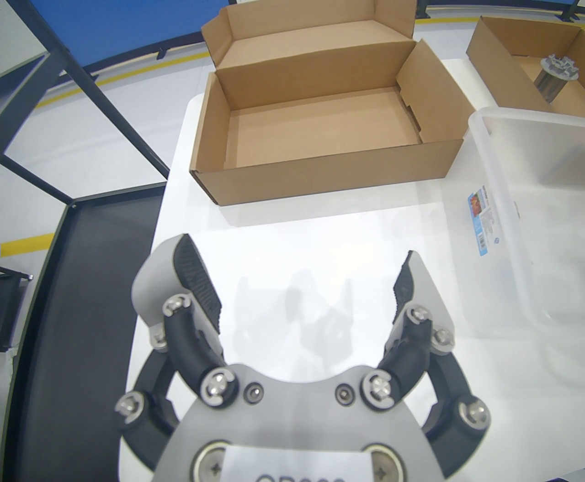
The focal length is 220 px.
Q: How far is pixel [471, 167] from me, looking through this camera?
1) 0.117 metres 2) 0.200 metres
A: 2
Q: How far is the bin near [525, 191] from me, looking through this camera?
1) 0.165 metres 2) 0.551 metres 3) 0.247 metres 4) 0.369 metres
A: 3
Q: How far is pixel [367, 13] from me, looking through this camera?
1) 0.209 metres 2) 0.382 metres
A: 2
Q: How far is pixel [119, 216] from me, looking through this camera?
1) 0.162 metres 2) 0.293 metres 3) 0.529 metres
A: 3
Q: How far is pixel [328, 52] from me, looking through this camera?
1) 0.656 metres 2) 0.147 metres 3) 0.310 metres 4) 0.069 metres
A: 3
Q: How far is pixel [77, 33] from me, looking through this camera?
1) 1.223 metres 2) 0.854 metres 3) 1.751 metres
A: 1
